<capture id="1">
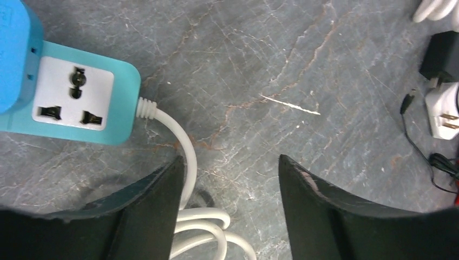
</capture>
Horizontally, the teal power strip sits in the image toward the left.
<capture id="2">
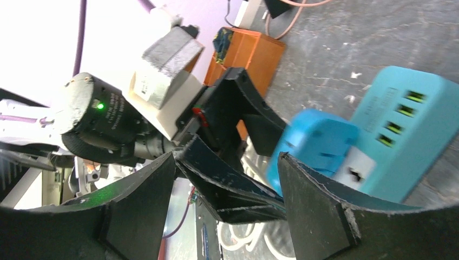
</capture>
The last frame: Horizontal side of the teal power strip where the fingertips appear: left
